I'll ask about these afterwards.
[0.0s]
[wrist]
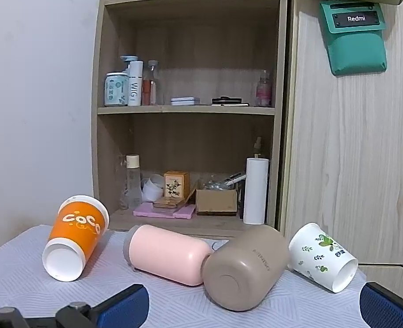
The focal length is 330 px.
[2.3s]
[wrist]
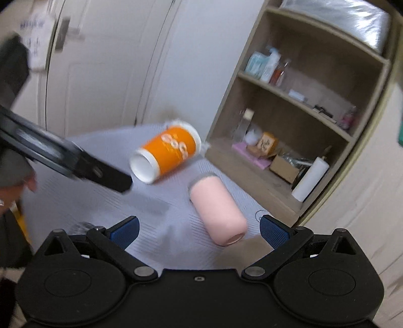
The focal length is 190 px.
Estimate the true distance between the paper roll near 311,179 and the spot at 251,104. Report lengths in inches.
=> 18.0 in
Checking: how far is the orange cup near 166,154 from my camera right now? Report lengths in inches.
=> 12.9 in
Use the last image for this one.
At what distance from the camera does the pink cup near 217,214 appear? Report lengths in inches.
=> 10.7 in
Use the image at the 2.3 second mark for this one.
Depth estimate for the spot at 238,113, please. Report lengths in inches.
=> 31.6 in
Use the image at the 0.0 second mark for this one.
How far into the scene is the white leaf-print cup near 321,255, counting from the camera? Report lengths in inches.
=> 14.9 in
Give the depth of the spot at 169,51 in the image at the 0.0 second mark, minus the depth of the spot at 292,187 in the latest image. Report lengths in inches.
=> 14.9 in
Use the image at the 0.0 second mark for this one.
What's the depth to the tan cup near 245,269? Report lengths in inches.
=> 12.7 in
